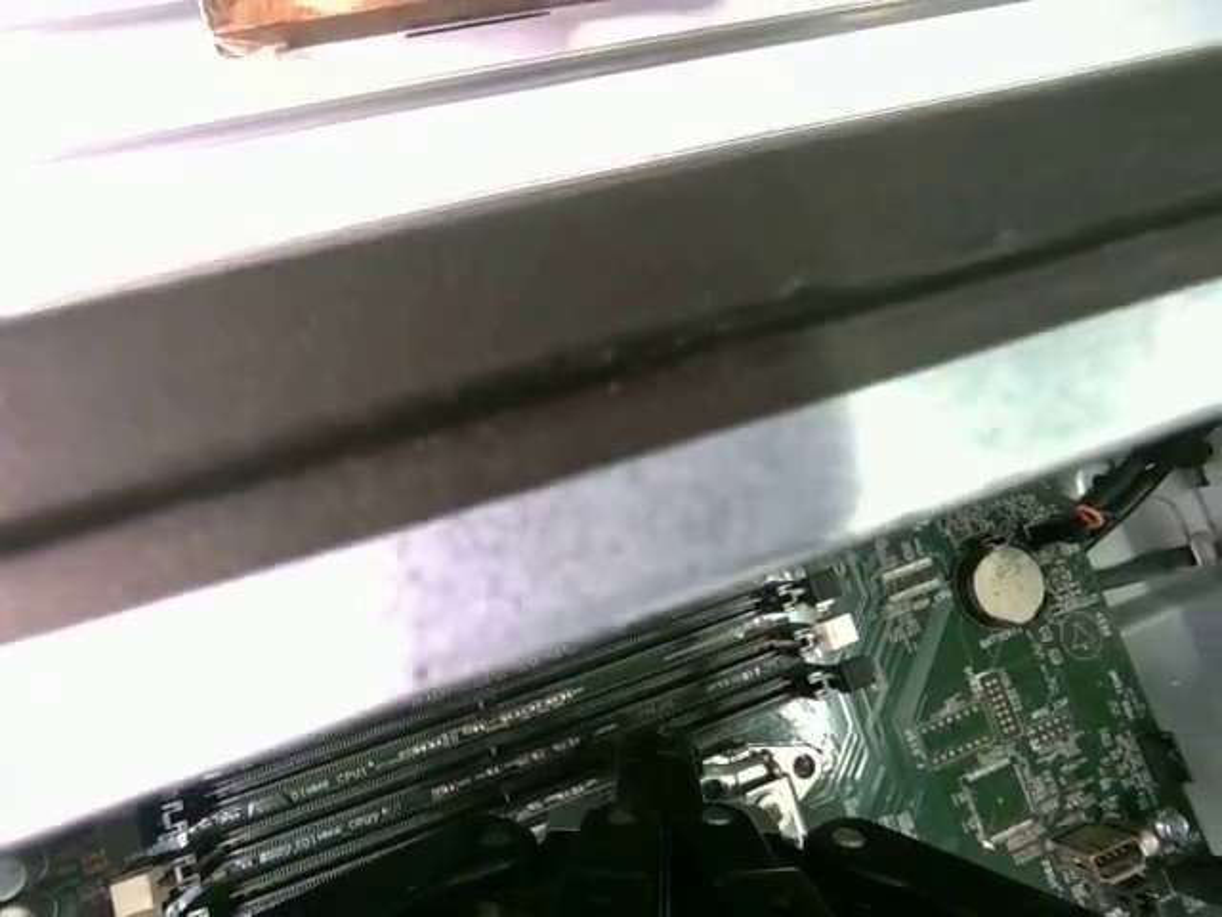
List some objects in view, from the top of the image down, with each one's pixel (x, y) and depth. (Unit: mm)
1. black cable: [1114, 495], 217 mm
2. silver metal bar: [96, 715], 27 mm
3. green circuit board: [972, 740], 187 mm

